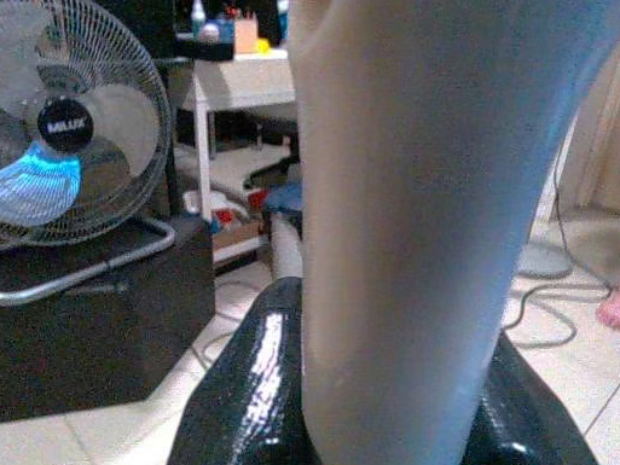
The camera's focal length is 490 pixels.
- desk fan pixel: (46, 114)
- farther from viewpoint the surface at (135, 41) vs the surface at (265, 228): surface at (265, 228)
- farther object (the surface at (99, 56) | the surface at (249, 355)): surface at (99, 56)
